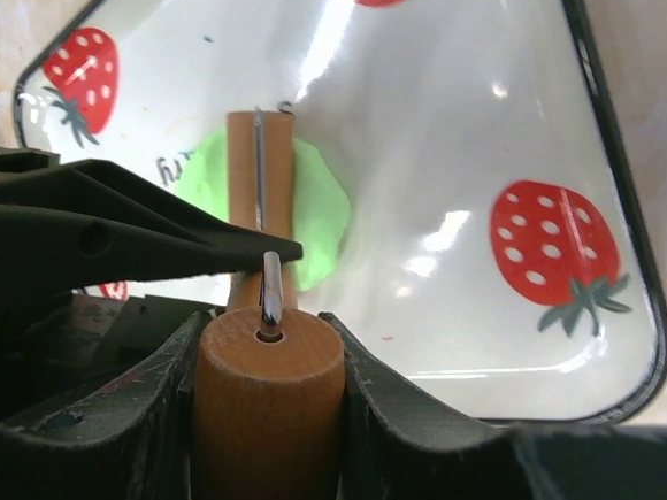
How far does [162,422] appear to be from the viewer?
0.076m

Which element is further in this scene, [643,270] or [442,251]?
[442,251]

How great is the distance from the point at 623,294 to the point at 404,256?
86mm

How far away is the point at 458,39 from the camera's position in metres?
0.197

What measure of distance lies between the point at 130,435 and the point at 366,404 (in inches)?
1.50

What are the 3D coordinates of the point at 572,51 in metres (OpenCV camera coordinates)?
(0.082, -0.069, 0.181)

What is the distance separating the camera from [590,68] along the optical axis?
0.592 feet

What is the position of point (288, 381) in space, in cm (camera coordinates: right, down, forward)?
(-0.8, 2.3, 8.9)

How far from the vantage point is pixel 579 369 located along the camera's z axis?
0.692ft

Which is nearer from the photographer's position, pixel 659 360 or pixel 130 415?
pixel 130 415

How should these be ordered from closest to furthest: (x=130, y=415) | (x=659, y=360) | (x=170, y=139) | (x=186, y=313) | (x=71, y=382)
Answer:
(x=130, y=415) → (x=71, y=382) → (x=186, y=313) → (x=659, y=360) → (x=170, y=139)

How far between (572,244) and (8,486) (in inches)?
7.87

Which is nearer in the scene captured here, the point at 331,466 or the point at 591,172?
the point at 331,466

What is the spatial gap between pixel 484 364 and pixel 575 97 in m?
0.116

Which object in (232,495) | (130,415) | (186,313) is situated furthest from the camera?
(186,313)

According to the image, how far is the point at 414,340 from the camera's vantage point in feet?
0.803

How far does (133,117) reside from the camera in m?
0.298

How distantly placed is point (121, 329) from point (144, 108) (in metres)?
0.185

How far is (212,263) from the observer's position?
0.476ft

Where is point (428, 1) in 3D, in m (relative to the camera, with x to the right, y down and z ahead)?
(0.036, -0.097, 0.198)

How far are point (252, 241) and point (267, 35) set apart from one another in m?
0.124

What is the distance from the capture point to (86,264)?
0.112 m

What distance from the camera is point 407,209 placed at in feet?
0.744
